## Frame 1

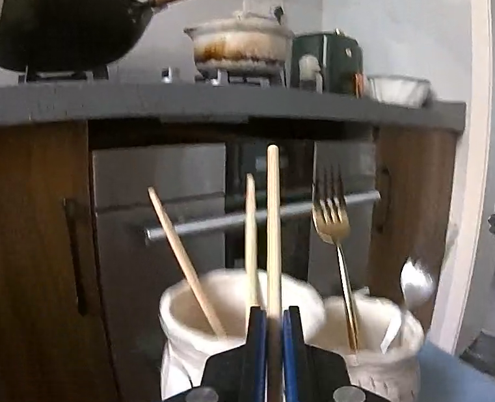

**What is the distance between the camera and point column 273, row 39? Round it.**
Approximately 87 cm.

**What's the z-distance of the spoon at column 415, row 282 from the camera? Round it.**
Approximately 26 cm.

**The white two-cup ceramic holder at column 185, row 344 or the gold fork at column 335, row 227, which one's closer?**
The white two-cup ceramic holder.

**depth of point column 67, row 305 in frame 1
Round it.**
Approximately 47 cm.

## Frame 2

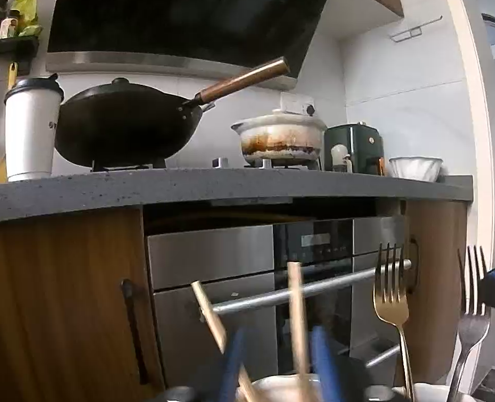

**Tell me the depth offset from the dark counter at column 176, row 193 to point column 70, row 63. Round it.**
Approximately 39 cm.

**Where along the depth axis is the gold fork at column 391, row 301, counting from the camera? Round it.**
Approximately 20 cm.

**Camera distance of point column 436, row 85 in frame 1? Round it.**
Approximately 111 cm.

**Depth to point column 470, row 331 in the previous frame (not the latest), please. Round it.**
Approximately 121 cm.

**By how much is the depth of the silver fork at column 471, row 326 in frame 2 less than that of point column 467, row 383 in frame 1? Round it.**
19 cm.

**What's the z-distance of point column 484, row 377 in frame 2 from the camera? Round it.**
Approximately 93 cm.

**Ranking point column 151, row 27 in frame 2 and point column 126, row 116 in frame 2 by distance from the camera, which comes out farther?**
Point column 151, row 27 in frame 2.

